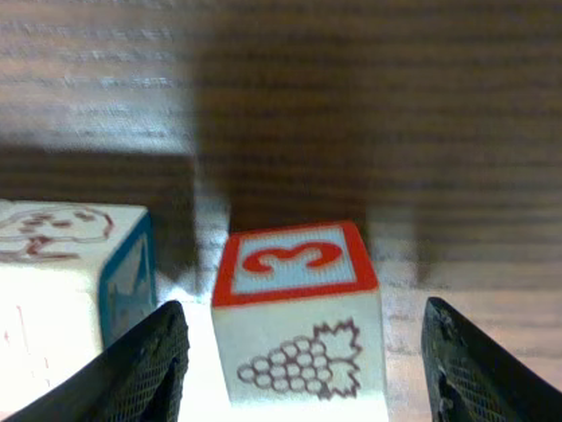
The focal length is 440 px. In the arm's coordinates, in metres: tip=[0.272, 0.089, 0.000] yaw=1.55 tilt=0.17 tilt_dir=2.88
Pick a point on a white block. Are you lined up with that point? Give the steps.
White block: pixel (296, 303)
Going straight down, the gripper lands at: (296, 338)
Gap right in the picture ≈ 0.000 m
Gap up in the picture ≈ 0.017 m
Picture right, in the arm's axes = (cos(yaw), sin(yaw)) = (cos(1.55), sin(1.55)) = (0.021, 1.000)
Picture up, in the arm's axes = (-sin(yaw), cos(yaw)) = (-1.000, 0.021)
Move = gap right × picture right + gap up × picture up = 0.000 × (0.021, 1.000) + 0.017 × (-1.000, 0.021) = (-0.017, 0.000) m
Goal = tip + move = (0.272, 0.089) + (-0.017, 0.000) = (0.255, 0.089) m
Distance to move = √((-0.017)² + 0.000²) = 0.017 m
Lined up (within 0.02 m)? 0.017 < 0.02, so yes
